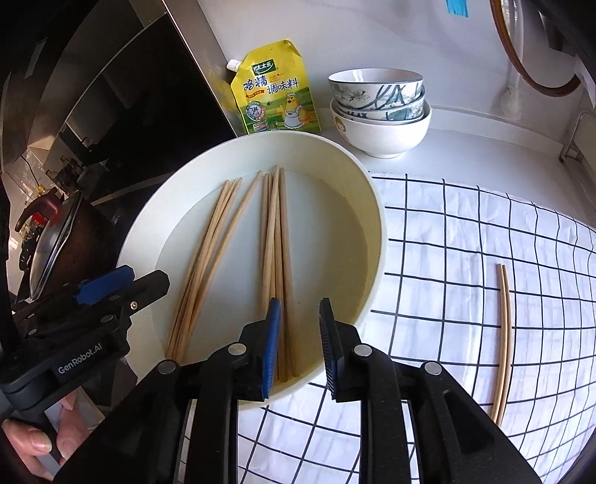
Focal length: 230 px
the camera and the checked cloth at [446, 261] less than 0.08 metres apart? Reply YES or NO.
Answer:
NO.
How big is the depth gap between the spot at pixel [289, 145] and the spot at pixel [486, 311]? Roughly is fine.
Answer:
Just about 0.08 metres.
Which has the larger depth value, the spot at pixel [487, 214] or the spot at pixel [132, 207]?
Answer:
That's the spot at pixel [132, 207].
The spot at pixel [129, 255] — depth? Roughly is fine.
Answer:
Looks like 0.23 metres.
